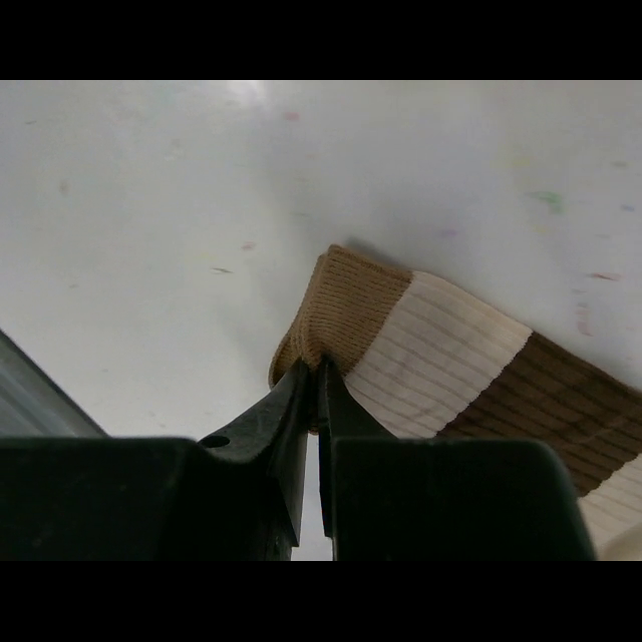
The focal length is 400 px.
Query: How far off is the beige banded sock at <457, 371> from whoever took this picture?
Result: Roughly 14.5 cm.
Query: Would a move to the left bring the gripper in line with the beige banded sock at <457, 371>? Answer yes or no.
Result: No.
